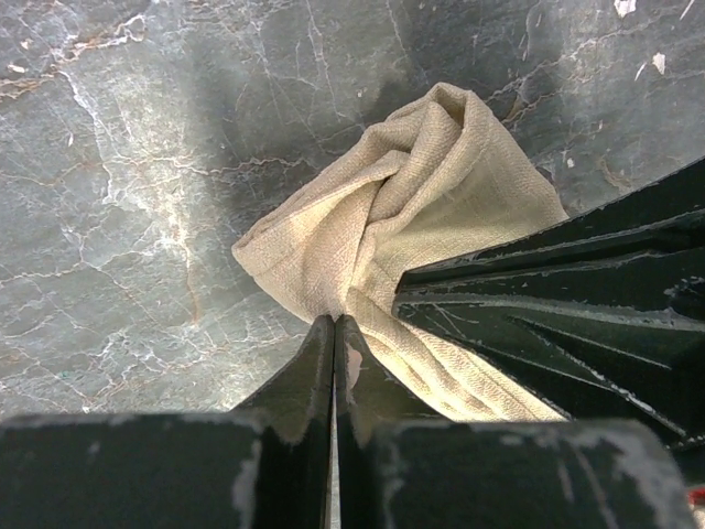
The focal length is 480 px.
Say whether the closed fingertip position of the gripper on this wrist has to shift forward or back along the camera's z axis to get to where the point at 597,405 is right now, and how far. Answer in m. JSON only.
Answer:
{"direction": "back", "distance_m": 0.021}

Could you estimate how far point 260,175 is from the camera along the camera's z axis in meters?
0.15

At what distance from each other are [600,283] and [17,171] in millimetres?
161

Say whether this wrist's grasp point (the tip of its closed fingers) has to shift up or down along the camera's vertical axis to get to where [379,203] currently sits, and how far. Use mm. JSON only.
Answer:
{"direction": "up", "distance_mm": 37}

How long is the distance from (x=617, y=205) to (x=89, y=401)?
190 millimetres

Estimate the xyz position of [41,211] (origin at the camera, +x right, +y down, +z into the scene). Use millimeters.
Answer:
(-97, -17, 145)

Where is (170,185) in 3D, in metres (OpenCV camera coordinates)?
(-0.058, -0.025, 0.150)

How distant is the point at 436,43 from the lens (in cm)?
14.7

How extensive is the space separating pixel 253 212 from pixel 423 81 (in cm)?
6.9

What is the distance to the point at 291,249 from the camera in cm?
14.3

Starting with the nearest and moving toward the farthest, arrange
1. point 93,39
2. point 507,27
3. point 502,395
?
point 93,39, point 507,27, point 502,395

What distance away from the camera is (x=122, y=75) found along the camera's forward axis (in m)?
0.13

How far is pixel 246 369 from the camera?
189mm

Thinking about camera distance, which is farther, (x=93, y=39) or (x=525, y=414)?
(x=525, y=414)

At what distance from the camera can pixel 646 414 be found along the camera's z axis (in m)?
0.12

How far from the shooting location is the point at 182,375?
184 mm

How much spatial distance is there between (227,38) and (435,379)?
12.9 cm

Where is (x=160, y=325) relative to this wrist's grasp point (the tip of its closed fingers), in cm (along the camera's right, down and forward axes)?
(-6.5, 0.3, 2.3)

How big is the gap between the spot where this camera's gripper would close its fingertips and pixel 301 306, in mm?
13

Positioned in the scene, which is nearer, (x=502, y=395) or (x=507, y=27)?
(x=507, y=27)

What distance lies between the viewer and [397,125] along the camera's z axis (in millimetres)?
144

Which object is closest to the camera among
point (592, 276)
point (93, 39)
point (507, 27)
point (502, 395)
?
point (592, 276)

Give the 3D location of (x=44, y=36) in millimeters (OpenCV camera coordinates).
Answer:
(-83, -61, 125)

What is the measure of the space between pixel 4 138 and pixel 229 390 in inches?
4.59

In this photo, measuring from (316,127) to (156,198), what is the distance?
0.06m

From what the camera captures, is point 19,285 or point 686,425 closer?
point 686,425

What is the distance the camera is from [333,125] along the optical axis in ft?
0.50
